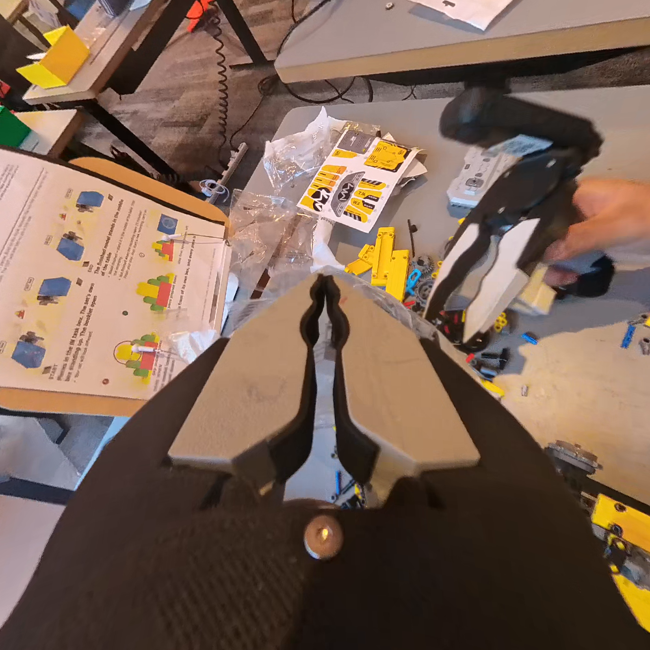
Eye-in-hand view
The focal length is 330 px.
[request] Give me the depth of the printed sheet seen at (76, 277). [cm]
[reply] 39.3 cm
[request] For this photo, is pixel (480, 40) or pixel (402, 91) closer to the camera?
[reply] Pixel (480, 40)
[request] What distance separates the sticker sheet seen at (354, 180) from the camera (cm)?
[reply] 47.4 cm
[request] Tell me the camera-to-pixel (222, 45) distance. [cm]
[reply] 234.4 cm
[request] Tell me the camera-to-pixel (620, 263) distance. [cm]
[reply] 27.7 cm
